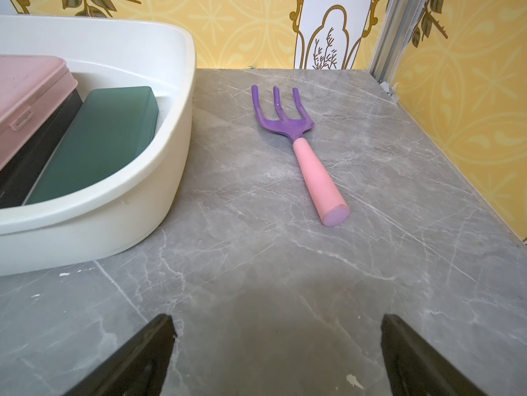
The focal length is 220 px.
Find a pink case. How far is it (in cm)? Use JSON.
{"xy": [8, 91], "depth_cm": 19.7}
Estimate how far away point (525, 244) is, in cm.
26.0
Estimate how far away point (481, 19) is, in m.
0.291
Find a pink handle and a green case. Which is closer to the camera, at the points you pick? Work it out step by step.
Pink handle: pixel (331, 207), depth ≈ 19.1 cm
Green case: pixel (109, 134), depth ≈ 21.7 cm
Depths: 19.1 < 21.7
Closer to the camera: pink handle
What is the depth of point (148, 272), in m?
0.169
